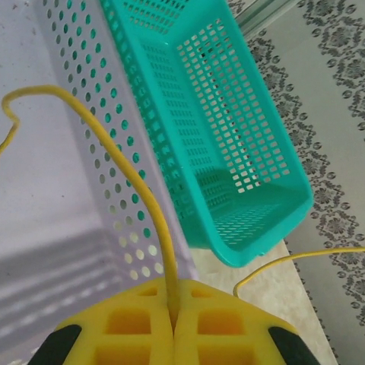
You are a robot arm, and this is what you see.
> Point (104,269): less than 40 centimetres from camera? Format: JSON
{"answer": true}
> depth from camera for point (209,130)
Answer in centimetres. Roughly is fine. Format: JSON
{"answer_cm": 46}
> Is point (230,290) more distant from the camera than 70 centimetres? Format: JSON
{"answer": false}
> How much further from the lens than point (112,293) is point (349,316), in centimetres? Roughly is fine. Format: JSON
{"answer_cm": 31}
